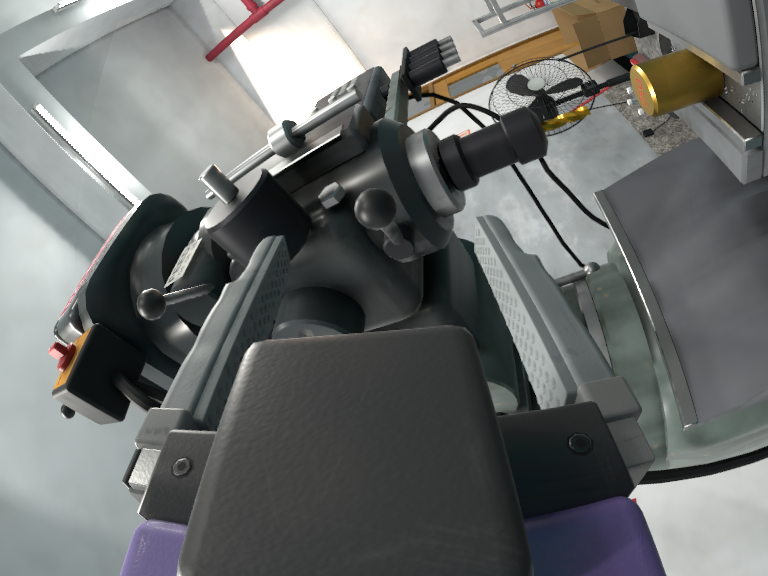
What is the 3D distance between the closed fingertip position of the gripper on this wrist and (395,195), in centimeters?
14.6

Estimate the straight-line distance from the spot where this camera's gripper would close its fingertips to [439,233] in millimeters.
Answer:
181

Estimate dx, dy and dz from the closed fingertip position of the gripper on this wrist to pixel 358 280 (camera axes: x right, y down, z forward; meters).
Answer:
(-0.021, 0.013, 0.177)

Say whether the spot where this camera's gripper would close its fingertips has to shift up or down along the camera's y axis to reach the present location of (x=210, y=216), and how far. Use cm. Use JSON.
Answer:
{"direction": "up", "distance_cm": 3.7}

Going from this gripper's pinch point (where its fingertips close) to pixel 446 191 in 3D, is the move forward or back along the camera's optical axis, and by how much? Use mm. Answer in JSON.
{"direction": "forward", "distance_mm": 151}

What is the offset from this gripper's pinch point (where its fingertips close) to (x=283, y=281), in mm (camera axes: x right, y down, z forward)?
(-39, 17, -12)

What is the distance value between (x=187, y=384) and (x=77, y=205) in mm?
3318

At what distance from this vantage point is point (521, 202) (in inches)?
94.89

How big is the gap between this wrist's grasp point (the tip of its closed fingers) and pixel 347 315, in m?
0.189

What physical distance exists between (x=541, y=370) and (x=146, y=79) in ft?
15.668

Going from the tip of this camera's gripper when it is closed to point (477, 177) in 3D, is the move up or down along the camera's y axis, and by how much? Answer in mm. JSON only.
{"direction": "up", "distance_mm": 79}

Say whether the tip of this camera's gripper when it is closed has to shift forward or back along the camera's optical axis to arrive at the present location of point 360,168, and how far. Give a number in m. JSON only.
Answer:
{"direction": "forward", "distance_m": 0.143}

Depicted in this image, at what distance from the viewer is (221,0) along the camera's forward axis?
3.836 metres

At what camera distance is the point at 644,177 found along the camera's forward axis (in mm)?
506

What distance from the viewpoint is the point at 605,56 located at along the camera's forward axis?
239.4 centimetres

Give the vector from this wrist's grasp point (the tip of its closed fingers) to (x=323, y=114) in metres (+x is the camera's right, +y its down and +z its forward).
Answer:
(-0.050, -0.128, 0.144)

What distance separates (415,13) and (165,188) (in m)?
3.522

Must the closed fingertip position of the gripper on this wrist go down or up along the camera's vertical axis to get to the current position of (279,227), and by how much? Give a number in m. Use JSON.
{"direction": "up", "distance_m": 0.024}

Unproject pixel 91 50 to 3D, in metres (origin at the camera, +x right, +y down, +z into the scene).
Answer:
(-2.979, -2.419, 2.712)

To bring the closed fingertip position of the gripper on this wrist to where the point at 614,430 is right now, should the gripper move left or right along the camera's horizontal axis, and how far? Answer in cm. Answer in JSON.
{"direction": "right", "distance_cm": 4.8}
